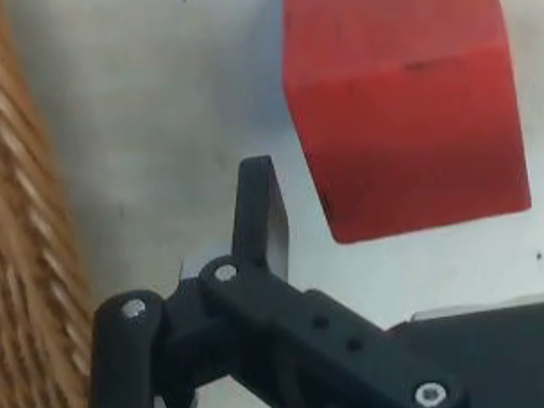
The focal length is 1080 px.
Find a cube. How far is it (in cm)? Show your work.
Position in the image: (405, 85)
Edge pixels: (288, 109), (512, 64)
Size in the image = √((512 − 288)² + (109 − 64)²) = 228 px
Physical size ≈ 4.9 cm
Depth = focal length × physical size ÷ size in the image = 1080 × 4.9 ÷ 228 = 23.2 cm
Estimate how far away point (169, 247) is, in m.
0.33
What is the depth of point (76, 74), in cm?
28.8
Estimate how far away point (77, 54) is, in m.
0.28
